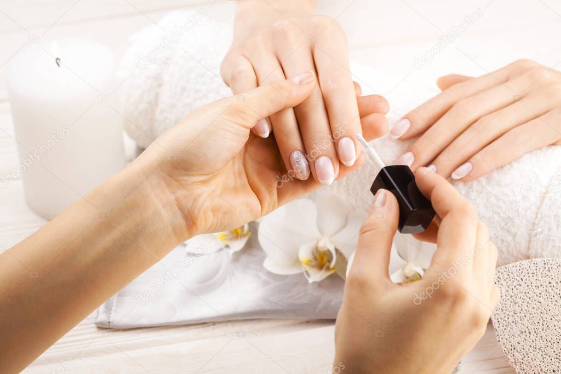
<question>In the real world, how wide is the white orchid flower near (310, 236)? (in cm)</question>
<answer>I'd say 6.9 centimetres.</answer>
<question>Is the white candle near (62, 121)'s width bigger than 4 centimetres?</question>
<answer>Yep</answer>
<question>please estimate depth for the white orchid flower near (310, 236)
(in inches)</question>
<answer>Maybe 21.6 inches.</answer>
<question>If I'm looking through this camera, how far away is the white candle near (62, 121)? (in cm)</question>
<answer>Estimated at 54.1 centimetres.</answer>
